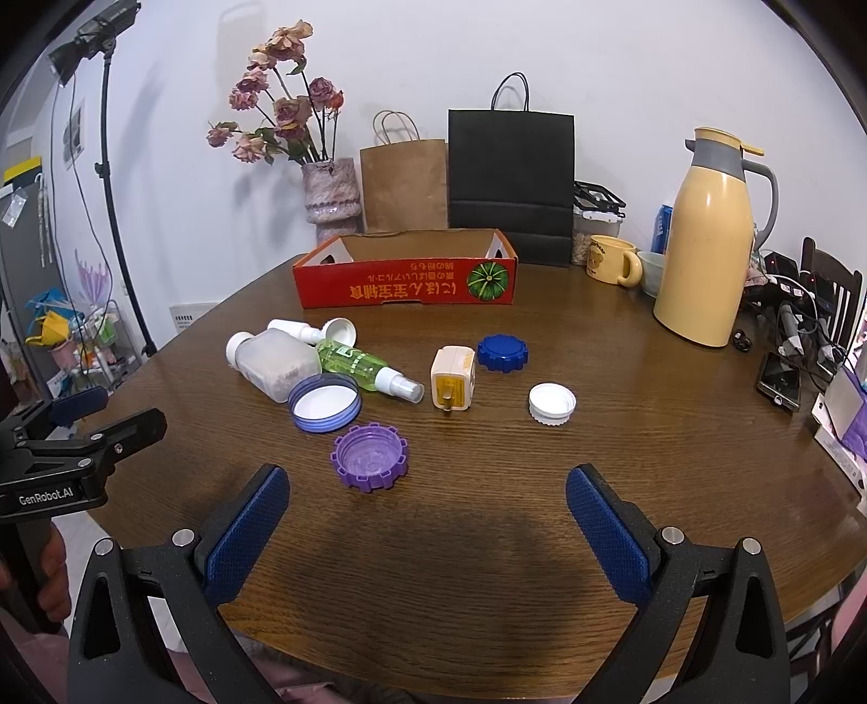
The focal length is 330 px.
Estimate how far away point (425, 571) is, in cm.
16.8
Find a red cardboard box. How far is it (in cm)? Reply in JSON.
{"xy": [416, 265], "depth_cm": 43.3}
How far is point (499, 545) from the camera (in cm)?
17.8
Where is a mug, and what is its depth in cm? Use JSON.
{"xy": [612, 260], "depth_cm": 51.4}
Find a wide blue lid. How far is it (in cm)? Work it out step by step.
Location: (501, 353)
Endpoints: (477, 348), (527, 357)
Size in pixels = √((527 − 477)² + (357 − 348)²) = 51 px
Physical size ≈ 5.1 cm
Distance from the camera = focal length × physical size / size in pixels = 330 × 5.1 / 51 = 33.0 cm
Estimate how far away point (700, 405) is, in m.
0.26
